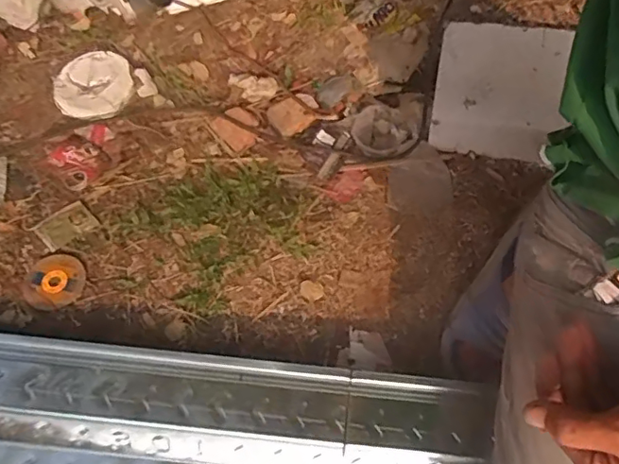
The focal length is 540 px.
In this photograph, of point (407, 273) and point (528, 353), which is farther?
point (407, 273)

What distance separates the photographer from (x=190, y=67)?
0.948m

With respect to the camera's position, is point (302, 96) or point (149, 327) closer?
point (149, 327)

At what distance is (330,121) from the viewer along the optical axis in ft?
2.905

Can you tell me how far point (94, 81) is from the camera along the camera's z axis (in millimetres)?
927

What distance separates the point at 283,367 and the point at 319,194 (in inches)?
11.41

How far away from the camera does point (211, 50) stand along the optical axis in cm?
96.4

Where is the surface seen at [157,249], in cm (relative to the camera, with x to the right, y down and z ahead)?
(-21.4, 2.3, 77.6)

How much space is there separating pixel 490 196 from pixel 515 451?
1.453 feet

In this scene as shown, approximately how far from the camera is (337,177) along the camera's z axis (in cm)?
85.0

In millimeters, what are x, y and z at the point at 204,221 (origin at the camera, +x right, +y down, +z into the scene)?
(-150, -16, 784)

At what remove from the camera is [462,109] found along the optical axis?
2.591ft

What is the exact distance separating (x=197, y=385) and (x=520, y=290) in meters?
0.380

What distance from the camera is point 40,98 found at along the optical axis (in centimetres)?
91.8

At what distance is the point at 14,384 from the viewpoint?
65.0 centimetres

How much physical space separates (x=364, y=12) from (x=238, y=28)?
0.769ft

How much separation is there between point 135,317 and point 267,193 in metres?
0.260

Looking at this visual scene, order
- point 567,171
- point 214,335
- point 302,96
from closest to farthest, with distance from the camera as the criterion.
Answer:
1. point 567,171
2. point 214,335
3. point 302,96

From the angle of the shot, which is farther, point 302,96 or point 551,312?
point 302,96

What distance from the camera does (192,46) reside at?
96.8 centimetres

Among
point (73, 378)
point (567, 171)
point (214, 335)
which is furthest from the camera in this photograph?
point (214, 335)

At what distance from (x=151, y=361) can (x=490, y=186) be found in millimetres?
547

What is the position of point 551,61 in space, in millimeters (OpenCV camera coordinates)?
(374, -263, 797)
